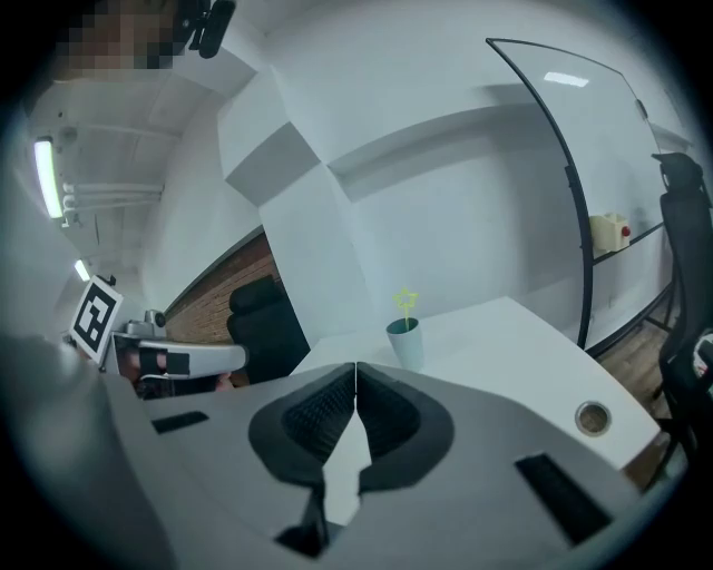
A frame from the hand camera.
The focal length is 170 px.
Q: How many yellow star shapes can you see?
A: Just one.
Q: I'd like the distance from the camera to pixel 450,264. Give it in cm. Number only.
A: 69.8
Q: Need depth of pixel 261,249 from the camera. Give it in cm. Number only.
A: 100.7
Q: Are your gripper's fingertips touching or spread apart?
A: The fingertips are closed together at their tips.
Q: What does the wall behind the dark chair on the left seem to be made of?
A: It seems to be made of reddish-brown brick.
